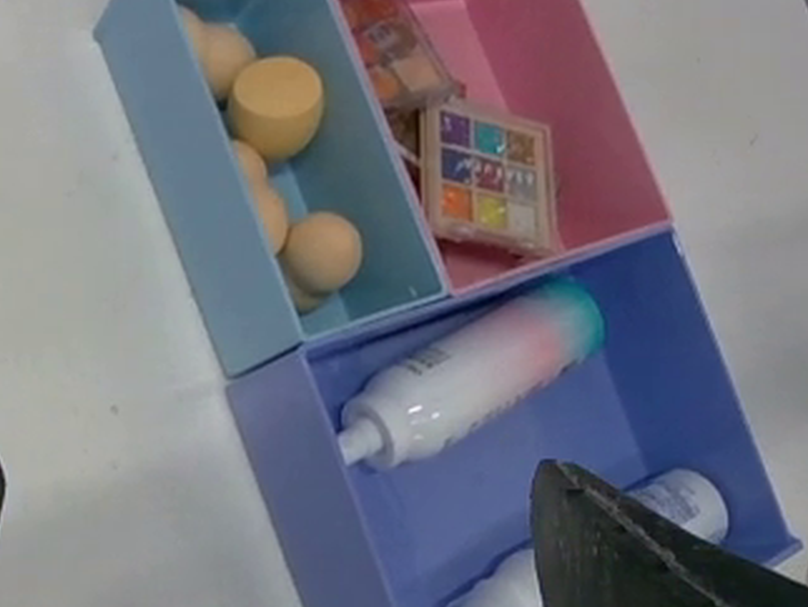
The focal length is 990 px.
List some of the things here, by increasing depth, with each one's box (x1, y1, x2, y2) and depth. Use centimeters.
1. wooden ball: [251, 183, 289, 253]; 39.7 cm
2. wooden ball: [281, 211, 364, 296]; 39.8 cm
3. wooden ball: [228, 55, 324, 163]; 40.2 cm
4. white bottle: [339, 278, 605, 469]; 41.5 cm
5. wooden ball: [196, 23, 256, 100]; 41.6 cm
6. colorful square box: [419, 100, 560, 258]; 47.3 cm

